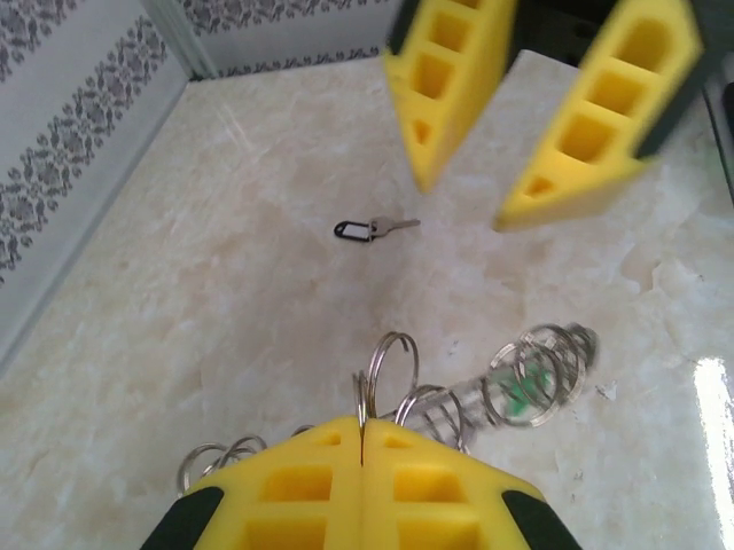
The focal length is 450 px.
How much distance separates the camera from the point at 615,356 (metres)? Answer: 0.331 m.
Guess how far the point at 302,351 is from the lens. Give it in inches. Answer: 16.1 in.
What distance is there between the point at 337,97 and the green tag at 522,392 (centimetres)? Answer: 45.9 cm.
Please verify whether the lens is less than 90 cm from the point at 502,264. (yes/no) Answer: Yes.
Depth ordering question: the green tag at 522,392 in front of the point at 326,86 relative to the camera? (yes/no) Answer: Yes.
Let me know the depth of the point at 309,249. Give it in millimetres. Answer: 475 mm.
